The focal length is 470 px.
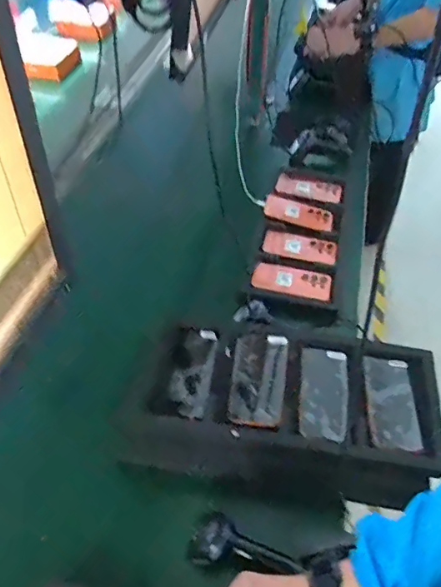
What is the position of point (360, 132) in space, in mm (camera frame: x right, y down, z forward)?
(535, -605, 1825)

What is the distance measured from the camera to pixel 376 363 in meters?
0.792

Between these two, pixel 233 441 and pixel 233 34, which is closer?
pixel 233 441

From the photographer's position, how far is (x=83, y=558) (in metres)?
0.653

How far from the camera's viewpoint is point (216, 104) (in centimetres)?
106.7

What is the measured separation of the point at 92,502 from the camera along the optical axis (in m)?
0.678

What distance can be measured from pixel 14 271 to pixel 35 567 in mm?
502

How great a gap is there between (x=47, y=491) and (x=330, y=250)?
0.826 m

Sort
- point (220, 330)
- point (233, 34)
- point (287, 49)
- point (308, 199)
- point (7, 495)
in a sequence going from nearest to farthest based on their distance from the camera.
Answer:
1. point (7, 495)
2. point (220, 330)
3. point (233, 34)
4. point (308, 199)
5. point (287, 49)

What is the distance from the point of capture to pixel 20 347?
70.3 cm

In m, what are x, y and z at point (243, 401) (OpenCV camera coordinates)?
(0.036, 0.175, 0.732)

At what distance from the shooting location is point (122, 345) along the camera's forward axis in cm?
78.2

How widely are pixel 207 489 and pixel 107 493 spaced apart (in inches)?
5.95

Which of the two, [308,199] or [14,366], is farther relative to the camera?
[308,199]

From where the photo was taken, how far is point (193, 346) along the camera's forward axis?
81.5cm

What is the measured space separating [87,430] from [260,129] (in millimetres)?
1090

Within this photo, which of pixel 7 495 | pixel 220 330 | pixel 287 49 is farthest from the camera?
pixel 287 49

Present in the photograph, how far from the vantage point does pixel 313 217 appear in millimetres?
1236

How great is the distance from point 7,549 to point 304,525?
1.404 feet

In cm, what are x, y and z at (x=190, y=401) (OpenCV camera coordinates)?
(-4.7, 17.2, 72.4)

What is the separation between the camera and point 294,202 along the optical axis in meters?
1.259

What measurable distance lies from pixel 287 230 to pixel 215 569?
81.8 centimetres

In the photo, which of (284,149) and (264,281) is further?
(284,149)
